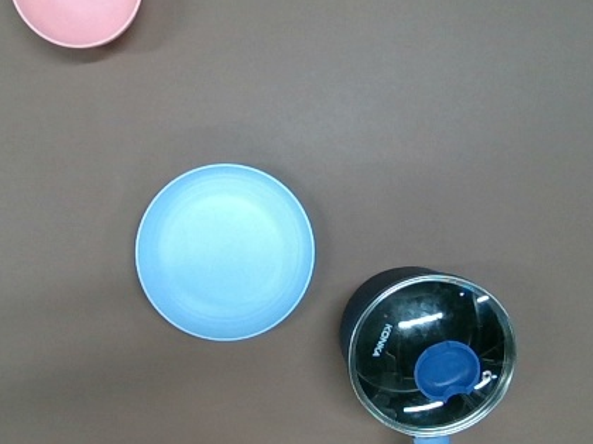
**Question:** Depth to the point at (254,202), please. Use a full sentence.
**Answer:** The camera is separated from the point at (254,202) by 0.629 m.

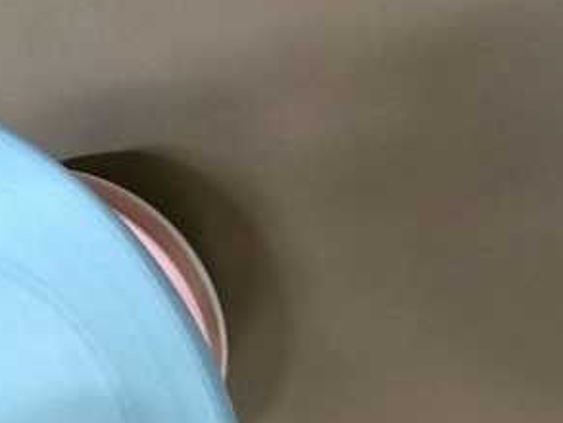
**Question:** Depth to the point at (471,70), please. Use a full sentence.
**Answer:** The camera is separated from the point at (471,70) by 0.369 m.

